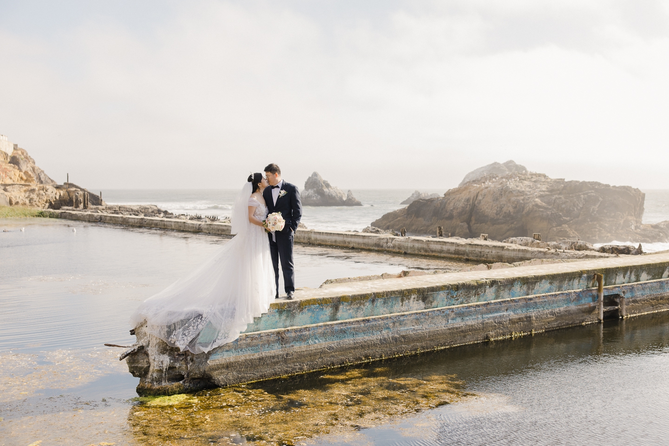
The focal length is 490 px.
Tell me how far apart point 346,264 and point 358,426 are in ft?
30.5

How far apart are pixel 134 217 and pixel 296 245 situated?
1449 centimetres

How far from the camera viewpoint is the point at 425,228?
140ft

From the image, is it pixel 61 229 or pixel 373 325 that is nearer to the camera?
pixel 373 325

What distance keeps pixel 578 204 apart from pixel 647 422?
1481 inches

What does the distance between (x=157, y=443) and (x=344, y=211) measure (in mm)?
75700

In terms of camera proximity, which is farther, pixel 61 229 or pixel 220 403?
pixel 61 229

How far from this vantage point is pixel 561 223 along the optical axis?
37188mm

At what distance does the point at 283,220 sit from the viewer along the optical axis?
5078 millimetres

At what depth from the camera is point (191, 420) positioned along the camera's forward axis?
411 centimetres

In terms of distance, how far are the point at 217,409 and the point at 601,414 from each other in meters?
3.45

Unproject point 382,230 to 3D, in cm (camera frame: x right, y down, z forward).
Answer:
(207, 33, 2145)

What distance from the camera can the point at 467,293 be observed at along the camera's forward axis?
643 cm

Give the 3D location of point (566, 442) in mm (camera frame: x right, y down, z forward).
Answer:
(1825, 1723, 3887)

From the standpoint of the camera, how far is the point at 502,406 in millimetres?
4551

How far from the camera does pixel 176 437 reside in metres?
3.79

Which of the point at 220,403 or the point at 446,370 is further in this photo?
the point at 446,370

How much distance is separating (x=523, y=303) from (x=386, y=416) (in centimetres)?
348

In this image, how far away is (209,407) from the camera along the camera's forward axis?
14.3 ft

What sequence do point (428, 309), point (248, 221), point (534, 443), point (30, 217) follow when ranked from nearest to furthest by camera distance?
point (534, 443)
point (248, 221)
point (428, 309)
point (30, 217)

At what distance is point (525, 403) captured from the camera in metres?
4.63

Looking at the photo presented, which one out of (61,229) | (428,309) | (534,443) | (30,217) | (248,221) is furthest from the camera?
(30,217)

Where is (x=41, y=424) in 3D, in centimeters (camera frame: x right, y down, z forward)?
(-234, 161, 394)
